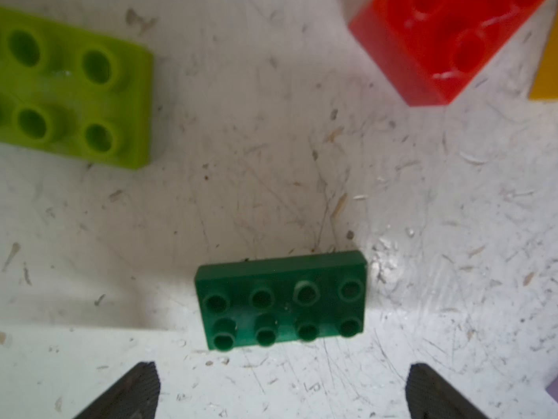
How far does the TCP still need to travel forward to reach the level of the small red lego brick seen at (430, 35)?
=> Close to 1.4 centimeters.
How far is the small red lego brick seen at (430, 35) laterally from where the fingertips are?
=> My estimate is 3.6 centimeters to the right.
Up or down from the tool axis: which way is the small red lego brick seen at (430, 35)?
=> Go up.
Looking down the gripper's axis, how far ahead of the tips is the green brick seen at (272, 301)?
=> That'd be 1.1 centimeters.
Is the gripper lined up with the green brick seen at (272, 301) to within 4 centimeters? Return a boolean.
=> true
